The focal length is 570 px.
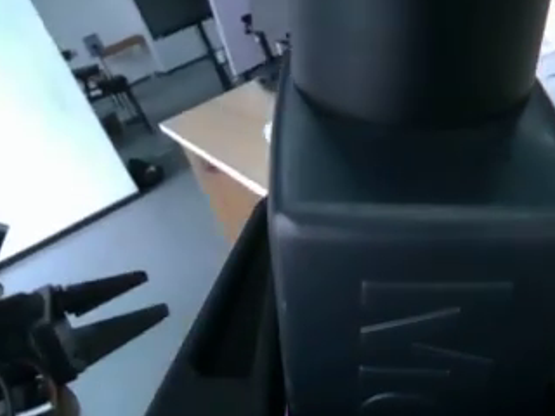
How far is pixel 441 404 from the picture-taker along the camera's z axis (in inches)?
2.86

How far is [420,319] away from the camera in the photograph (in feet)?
0.211

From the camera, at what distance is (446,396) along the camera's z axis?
7.1 centimetres

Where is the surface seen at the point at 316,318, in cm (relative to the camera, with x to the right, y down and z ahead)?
(0.5, 1.3, 6.6)

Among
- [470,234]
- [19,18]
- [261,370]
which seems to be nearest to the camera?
[470,234]

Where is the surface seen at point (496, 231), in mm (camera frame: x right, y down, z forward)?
(23, 2, 57)

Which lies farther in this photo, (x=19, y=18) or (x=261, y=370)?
(x=19, y=18)

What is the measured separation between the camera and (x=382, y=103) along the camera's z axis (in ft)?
0.218

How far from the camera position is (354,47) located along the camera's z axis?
6.4cm

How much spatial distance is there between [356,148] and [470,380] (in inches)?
1.32

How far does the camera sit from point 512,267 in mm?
59

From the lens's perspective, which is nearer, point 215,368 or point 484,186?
point 484,186

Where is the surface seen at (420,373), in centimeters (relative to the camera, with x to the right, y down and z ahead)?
(1.8, 2.1, 7.0)

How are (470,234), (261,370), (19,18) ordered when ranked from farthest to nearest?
1. (19,18)
2. (261,370)
3. (470,234)

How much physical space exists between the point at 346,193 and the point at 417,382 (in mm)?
28

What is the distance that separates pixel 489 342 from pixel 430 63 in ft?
0.111

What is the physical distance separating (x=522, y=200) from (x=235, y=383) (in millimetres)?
44

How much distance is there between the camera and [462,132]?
2.61 inches

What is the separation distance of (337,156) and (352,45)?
1.3cm

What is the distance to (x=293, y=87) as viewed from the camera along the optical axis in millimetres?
77

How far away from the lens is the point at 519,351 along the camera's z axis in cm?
6.6

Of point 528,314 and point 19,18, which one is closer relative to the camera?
point 528,314
